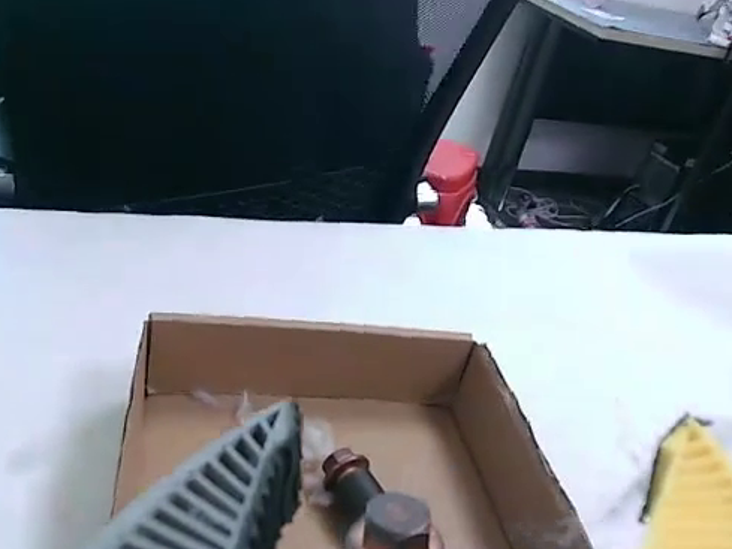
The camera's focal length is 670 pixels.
Distance of point column 358, row 14 from the lens? approx. 21.2 in
Does point column 312, row 513 lie farther from the camera than point column 219, row 127? no
How far does the camera sit from point column 635, row 277? approx. 19.4 in
What's the 3D distance point column 312, row 513 to point column 490, row 533? approx. 2.8 in
Find the depth of point column 629, row 265. approx. 20.0 in
Is the camera more than 10 in away from point column 404, row 0? yes
Tell me the distance from the camera to point column 490, row 533. approx. 10.6 in
